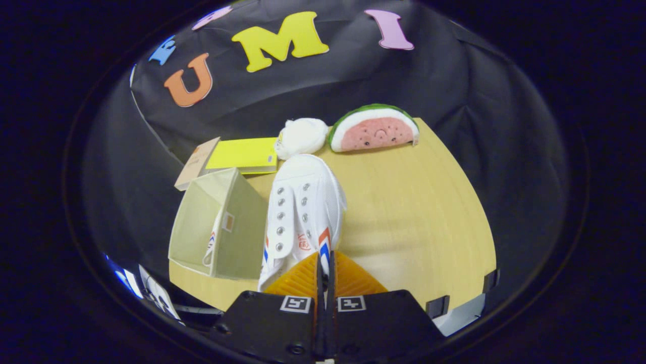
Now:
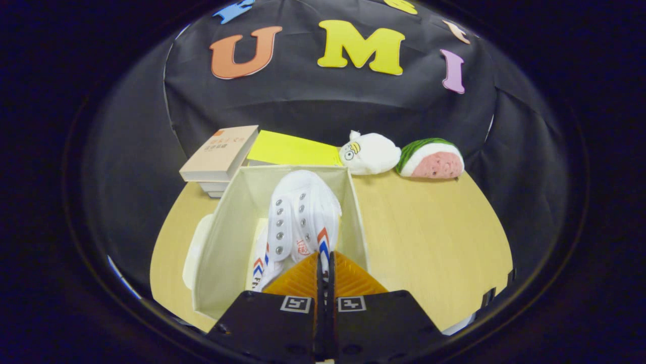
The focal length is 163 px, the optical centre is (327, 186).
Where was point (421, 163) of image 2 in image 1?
[345, 136]
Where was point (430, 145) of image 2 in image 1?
[354, 116]
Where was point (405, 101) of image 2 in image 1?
[342, 74]
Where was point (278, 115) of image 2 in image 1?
[237, 121]
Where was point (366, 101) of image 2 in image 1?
[302, 87]
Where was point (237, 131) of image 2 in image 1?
[206, 146]
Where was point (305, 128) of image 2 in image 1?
[261, 125]
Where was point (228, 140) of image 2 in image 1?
[200, 155]
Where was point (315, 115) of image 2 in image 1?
[264, 112]
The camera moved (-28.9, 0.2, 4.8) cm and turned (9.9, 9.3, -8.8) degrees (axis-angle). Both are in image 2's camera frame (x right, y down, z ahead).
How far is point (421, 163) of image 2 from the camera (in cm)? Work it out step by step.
Match in image 1: (345, 136)
Lens distortion: too large to triangulate
Depth ≈ 43.4 cm
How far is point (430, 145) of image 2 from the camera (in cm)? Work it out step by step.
Match in image 1: (354, 116)
Lens distortion: too large to triangulate
Depth ≈ 42.2 cm
